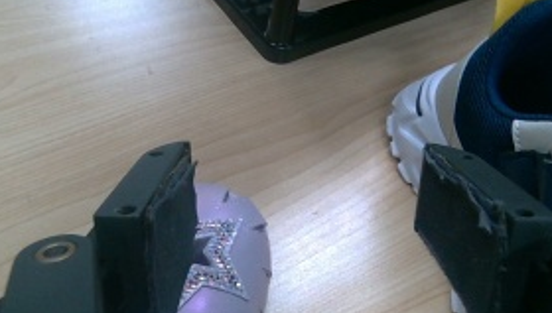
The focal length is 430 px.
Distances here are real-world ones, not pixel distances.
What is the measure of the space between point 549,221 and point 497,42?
144 mm

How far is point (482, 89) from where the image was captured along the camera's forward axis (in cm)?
19.3

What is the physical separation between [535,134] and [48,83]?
25.6 cm

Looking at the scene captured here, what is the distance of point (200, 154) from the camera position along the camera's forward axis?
0.792 feet

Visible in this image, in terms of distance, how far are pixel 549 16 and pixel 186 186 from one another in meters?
0.180

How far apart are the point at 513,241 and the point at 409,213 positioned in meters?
0.166

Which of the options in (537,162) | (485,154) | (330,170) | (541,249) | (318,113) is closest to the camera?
(541,249)

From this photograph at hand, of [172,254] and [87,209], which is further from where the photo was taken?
[87,209]

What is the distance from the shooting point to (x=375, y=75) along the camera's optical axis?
301 mm

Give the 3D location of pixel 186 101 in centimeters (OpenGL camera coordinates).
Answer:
(-5.5, 3.3, -26.4)

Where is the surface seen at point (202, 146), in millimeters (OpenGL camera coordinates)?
(-42, 5, -245)

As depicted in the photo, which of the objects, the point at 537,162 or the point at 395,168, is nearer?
the point at 537,162

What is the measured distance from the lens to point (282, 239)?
0.216m

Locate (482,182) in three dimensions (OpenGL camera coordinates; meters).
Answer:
(0.043, -0.005, -0.088)

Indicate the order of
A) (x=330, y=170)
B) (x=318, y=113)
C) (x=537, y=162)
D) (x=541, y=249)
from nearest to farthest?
(x=541, y=249), (x=537, y=162), (x=330, y=170), (x=318, y=113)

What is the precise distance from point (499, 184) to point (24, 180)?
8.57 inches

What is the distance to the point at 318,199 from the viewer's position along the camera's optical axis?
233 millimetres

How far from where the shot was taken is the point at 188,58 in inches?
11.31

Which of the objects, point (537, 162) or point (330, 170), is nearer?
point (537, 162)

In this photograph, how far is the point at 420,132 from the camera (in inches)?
9.31

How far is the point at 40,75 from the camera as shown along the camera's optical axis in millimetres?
261

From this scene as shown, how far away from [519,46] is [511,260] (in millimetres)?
152

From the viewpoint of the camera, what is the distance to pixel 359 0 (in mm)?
332
